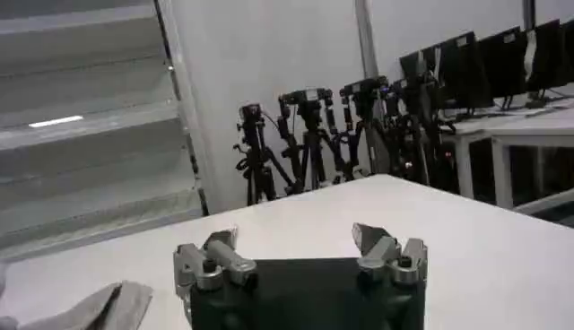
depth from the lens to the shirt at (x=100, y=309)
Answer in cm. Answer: 35.2 cm
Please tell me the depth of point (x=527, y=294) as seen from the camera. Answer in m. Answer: 0.253 m
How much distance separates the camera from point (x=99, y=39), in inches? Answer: 43.9 in
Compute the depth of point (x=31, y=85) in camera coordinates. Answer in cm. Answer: 123.9 cm
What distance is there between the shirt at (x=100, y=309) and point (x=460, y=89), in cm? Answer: 166.4 cm
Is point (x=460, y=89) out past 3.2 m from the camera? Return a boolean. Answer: False
